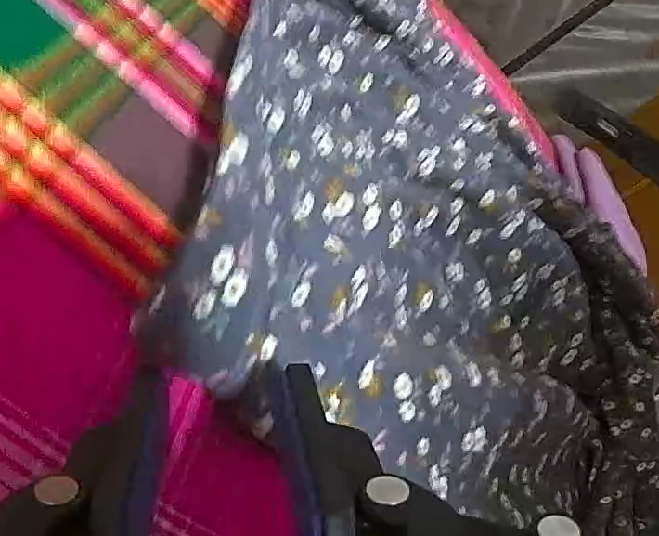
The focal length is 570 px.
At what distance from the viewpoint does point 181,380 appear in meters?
0.141

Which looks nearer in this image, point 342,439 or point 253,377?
point 342,439

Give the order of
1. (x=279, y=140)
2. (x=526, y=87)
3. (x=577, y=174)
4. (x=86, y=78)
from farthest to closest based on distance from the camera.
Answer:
(x=526, y=87) → (x=577, y=174) → (x=279, y=140) → (x=86, y=78)

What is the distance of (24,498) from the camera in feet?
0.224

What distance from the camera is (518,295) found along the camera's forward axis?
0.813 ft

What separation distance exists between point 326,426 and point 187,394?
0.182 feet

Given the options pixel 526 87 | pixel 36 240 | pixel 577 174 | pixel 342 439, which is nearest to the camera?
pixel 342 439

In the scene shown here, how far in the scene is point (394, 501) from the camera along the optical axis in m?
0.079

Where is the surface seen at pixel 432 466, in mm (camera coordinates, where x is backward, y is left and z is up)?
(-181, -36, -66)

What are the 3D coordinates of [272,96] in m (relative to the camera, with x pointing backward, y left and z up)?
(-0.199, 0.020, 0.062)

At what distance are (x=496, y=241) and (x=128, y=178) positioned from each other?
16.2 centimetres

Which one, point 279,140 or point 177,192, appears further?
point 279,140

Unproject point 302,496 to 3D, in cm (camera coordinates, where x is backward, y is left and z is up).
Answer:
(-8.6, 0.3, -3.6)

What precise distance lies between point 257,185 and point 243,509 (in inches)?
3.71

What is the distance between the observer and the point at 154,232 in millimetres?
157

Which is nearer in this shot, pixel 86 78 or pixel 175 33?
pixel 86 78

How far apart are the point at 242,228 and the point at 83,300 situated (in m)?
0.048

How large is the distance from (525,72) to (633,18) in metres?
0.426

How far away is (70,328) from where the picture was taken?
0.125m

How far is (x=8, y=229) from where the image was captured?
0.401 feet

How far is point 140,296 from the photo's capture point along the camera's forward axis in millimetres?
144

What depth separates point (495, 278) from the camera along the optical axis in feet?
0.804
